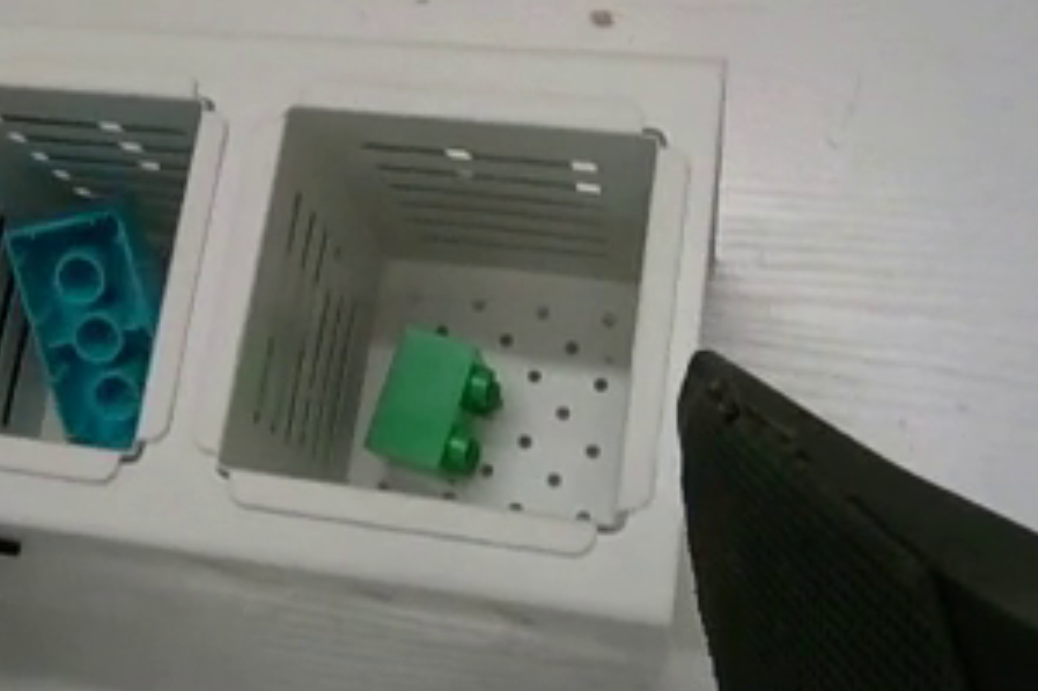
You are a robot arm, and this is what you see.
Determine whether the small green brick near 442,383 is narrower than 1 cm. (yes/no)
No.
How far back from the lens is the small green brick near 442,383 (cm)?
32.7 cm, roughly.
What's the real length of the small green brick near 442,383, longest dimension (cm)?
Looks like 3.2 cm.
